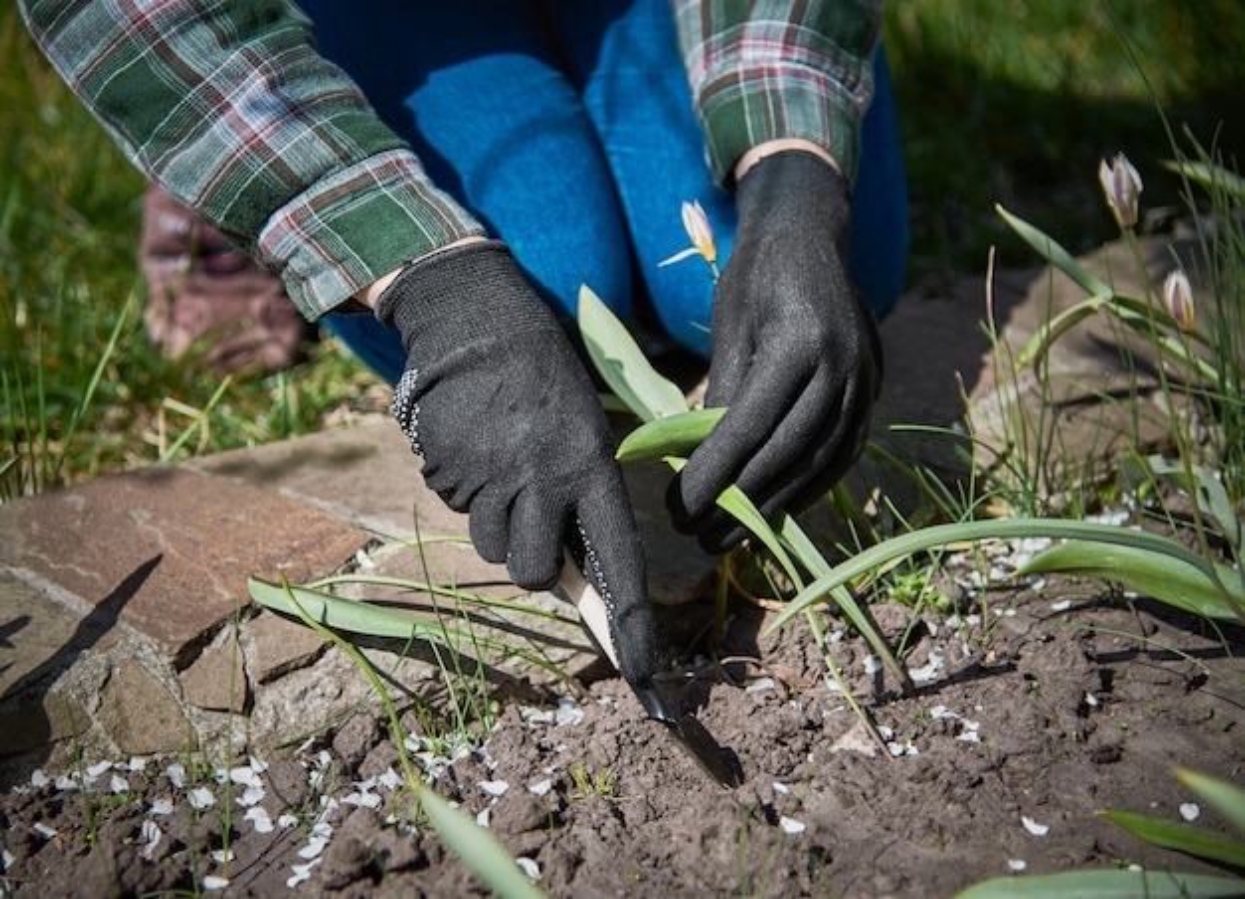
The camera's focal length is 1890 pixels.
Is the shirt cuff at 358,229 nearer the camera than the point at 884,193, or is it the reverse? the shirt cuff at 358,229
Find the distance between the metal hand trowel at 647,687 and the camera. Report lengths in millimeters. ~846 mm
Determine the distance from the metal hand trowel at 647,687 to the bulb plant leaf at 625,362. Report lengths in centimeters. ~16.5 cm
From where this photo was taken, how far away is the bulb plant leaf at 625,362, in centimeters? ~91.8 cm
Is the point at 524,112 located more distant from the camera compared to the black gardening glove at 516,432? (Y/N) Y
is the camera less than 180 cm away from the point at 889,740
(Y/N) Y
